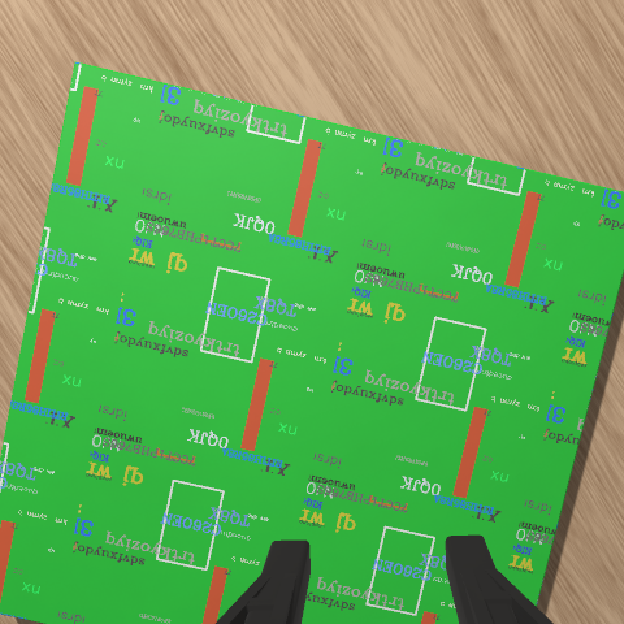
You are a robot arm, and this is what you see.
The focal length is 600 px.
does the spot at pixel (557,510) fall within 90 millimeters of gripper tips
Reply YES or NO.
NO
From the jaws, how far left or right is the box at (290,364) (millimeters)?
left: 36 millimeters
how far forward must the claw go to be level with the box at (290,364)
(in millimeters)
115 millimeters
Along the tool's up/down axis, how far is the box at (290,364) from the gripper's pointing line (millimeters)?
up: 24 millimeters
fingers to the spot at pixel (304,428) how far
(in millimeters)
118 millimeters
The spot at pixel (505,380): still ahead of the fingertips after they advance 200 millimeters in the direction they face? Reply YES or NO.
NO
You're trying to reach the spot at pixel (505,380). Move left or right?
right
